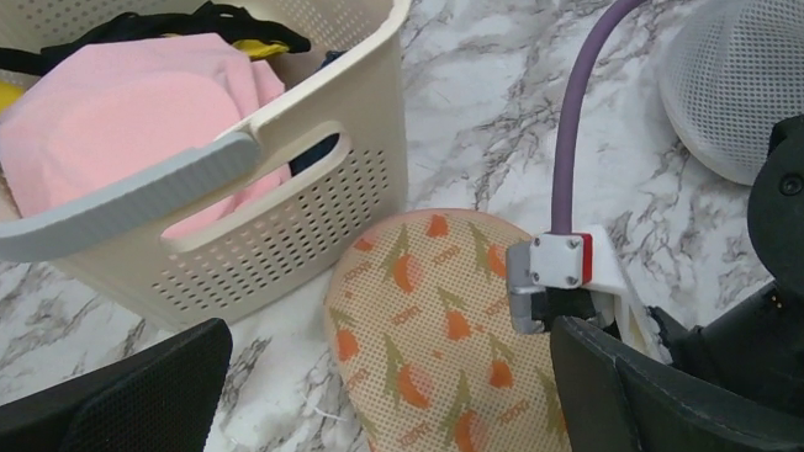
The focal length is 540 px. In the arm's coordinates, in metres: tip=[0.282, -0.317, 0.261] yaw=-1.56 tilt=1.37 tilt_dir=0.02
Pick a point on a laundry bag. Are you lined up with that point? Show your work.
Laundry bag: pixel (800, 43)
Where the gripper would land if it went straight down: (426, 448)
Gap right in the picture ≈ 0.260 m
Gap up in the picture ≈ 0.239 m
Picture right, in the arm's axes = (cos(yaw), sin(yaw)) = (cos(-1.56), sin(-1.56)) = (0.011, -1.000)
Picture up, in the arm's axes = (-sin(yaw), cos(yaw)) = (1.000, 0.011)
Move = gap right * picture right + gap up * picture up = 0.260 * (0.011, -1.000) + 0.239 * (1.000, 0.011) = (0.242, -0.257) m
New position = tip + move = (0.282, -0.317) + (0.242, -0.257) = (0.524, -0.574) m
Distance to move = sqrt(0.242^2 + (-0.257)^2) = 0.353 m
Lined up (within 0.02 m)? 0.353 >= 0.02, so no
